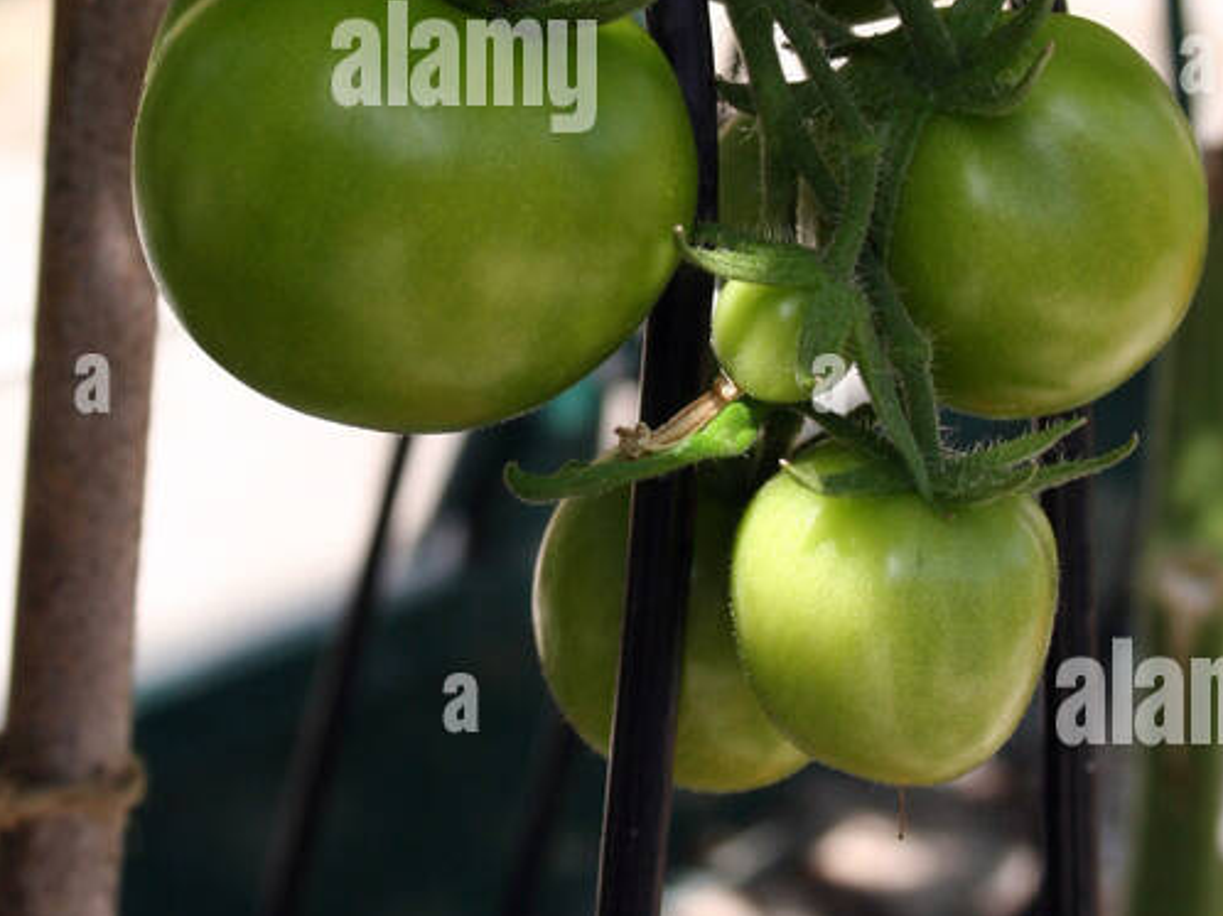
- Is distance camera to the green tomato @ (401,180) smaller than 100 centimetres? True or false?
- True.
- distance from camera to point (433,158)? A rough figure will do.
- 50 centimetres.
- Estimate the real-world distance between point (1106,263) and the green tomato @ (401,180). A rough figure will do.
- 8 centimetres.
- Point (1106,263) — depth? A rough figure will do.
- 52 centimetres.
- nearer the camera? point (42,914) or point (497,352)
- Point (497,352).
